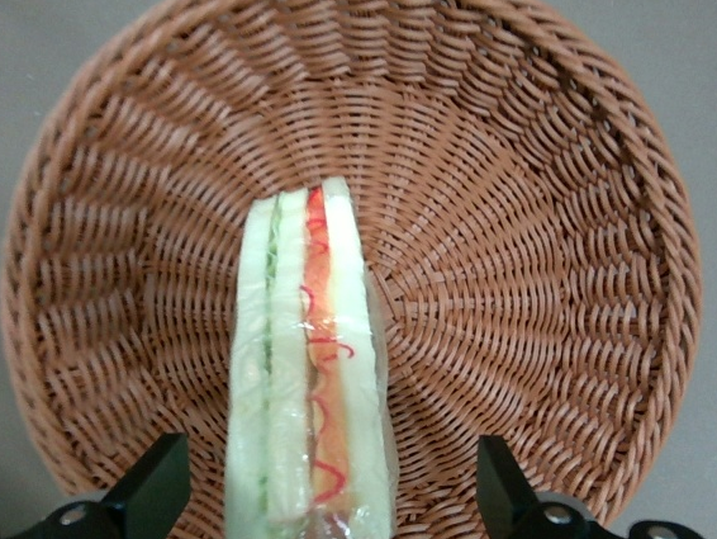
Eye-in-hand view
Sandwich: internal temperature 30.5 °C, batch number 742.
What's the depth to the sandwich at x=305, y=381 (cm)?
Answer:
approx. 15.7 centimeters
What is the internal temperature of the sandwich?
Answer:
The internal temperature of the sandwich is 30.5 °C.
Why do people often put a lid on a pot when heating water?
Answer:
A lid keeps heat in, so the water boils sooner.
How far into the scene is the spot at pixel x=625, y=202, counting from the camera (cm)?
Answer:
approx. 21.2 centimeters
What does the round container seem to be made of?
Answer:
It seems to be made of woven brown wicker or a similar wicker-like material.
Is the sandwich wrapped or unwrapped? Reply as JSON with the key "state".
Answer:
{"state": "wrapped"}
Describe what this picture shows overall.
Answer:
A round brown woven basket sits on a plain grey surface, seen from above. Inside it lies a sandwich with pale layers, a green line and an orange-red filling, in clear wrapping. Two dark gripper fingers reach in from the bottom edge.
